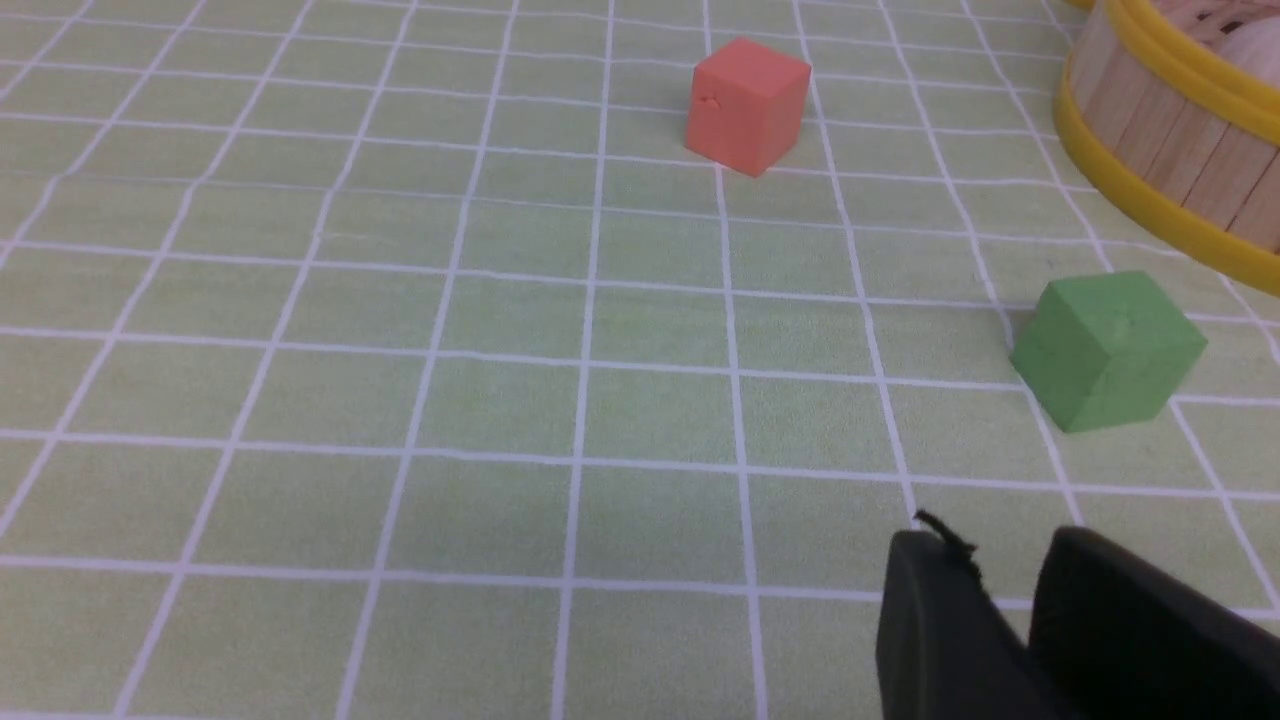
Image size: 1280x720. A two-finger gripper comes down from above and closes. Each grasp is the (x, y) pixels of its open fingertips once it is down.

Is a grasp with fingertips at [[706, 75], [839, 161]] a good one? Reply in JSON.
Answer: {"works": true}

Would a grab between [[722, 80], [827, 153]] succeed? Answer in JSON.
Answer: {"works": true}

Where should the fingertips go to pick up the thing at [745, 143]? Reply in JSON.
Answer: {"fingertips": [[685, 105], [802, 156]]}

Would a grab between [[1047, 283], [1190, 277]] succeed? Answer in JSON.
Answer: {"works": false, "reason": "misses"}

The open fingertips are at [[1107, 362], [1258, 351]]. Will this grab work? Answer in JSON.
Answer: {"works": false, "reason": "finger_hits_object"}

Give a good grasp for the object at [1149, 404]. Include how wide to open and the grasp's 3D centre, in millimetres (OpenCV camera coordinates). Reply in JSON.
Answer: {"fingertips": [[972, 337], [1215, 423]], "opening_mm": 75, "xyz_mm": [141, 2, 287]}

